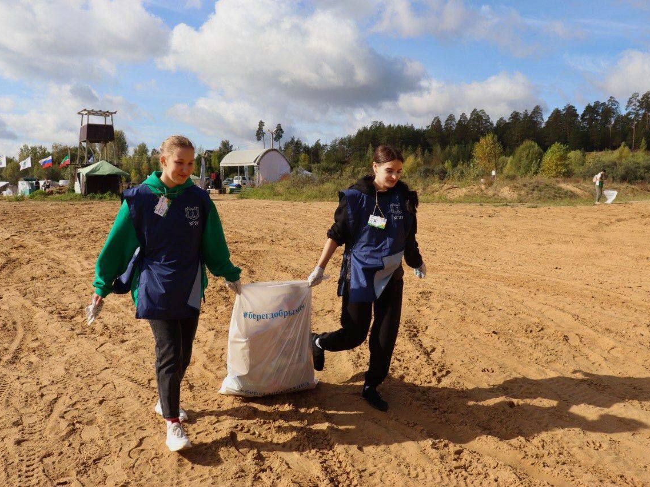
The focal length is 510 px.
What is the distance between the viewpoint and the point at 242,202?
22.2 meters

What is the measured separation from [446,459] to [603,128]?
80.4 meters

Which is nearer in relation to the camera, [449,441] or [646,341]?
[449,441]

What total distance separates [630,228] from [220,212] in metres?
10.8

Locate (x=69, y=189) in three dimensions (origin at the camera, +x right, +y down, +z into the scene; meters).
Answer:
(-15.14, -3.22, 30.31)

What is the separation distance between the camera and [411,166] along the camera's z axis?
49.5 meters

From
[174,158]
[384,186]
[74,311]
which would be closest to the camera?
[174,158]

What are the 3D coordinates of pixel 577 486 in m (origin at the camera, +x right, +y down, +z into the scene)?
(1.29, 1.24, 2.60)

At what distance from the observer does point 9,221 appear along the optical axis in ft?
41.4

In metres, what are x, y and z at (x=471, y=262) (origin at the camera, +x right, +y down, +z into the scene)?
(2.26, 0.29, 7.87)

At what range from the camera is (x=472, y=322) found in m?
4.97

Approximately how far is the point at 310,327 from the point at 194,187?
1.23m

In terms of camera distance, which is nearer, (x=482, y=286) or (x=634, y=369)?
(x=634, y=369)

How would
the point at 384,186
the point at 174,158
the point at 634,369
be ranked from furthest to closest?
the point at 634,369, the point at 384,186, the point at 174,158

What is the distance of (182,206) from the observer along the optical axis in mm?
2755

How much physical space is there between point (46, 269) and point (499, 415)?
20.8 feet

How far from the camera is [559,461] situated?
2804 millimetres

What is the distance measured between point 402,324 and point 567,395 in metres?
1.71

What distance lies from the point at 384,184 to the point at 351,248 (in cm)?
46

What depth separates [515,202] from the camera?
1939 cm

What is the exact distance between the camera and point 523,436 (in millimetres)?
3052

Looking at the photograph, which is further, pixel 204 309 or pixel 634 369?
pixel 204 309

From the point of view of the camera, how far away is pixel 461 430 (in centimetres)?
312
